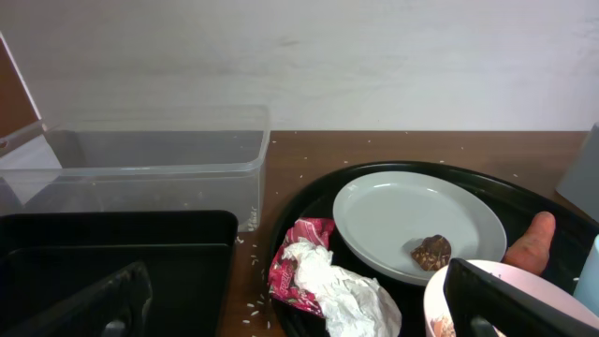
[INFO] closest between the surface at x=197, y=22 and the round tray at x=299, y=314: the round tray at x=299, y=314
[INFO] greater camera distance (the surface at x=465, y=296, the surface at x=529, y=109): the surface at x=529, y=109
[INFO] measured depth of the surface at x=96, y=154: 48.3 cm
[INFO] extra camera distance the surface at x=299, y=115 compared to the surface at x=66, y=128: 17.2 cm
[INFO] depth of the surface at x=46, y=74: 58.5 cm
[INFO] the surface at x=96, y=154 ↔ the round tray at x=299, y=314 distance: 42.3 cm
